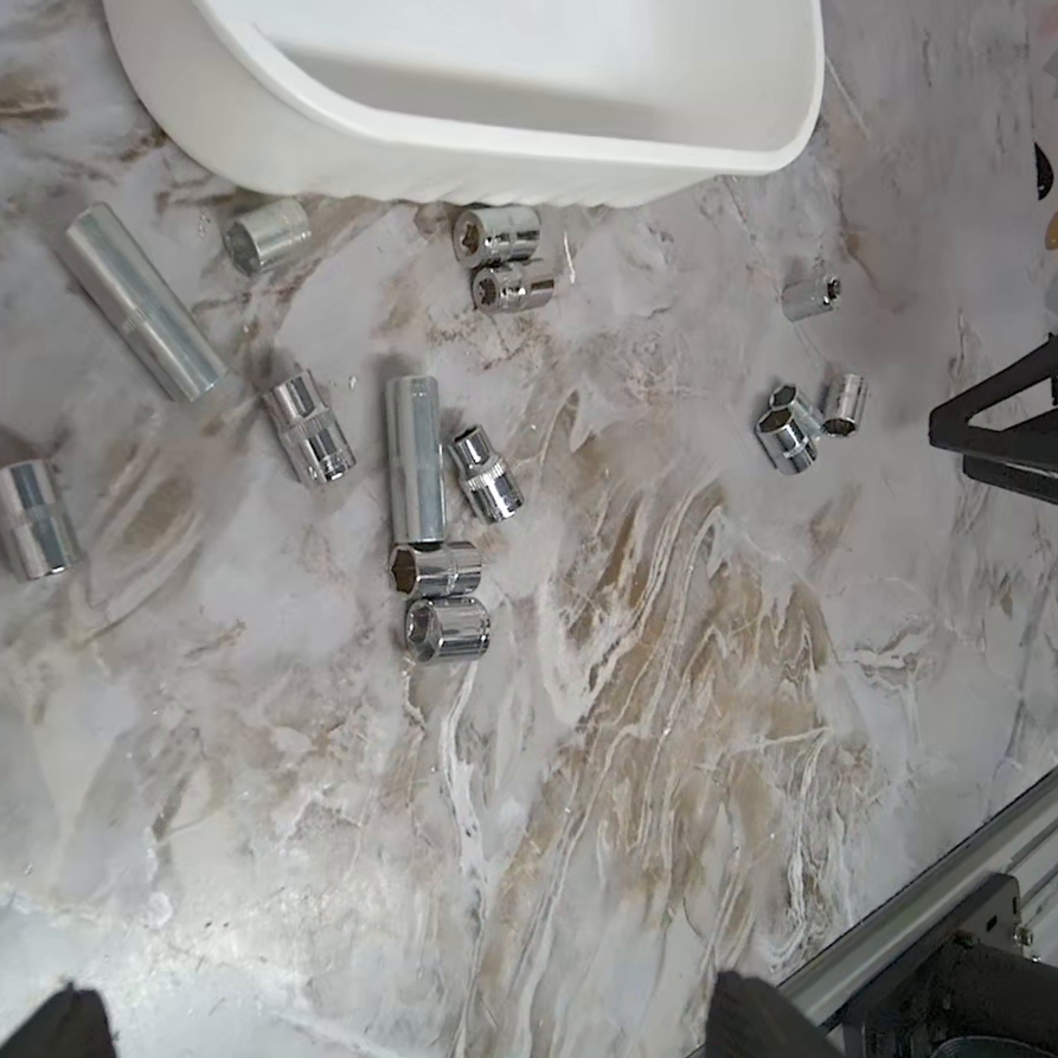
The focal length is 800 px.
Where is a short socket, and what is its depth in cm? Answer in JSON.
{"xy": [444, 624], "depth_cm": 24.4}
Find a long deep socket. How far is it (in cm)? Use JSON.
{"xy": [121, 280], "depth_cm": 19.3}
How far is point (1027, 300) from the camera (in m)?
0.545
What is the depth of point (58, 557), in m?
0.187
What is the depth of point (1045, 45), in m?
0.577
